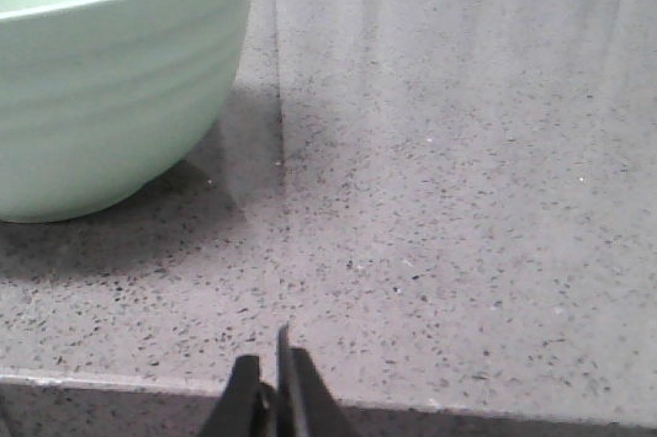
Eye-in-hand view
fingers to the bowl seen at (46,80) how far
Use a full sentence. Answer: Right now, the bowl seen at (46,80) is 117 mm from the gripper tips.
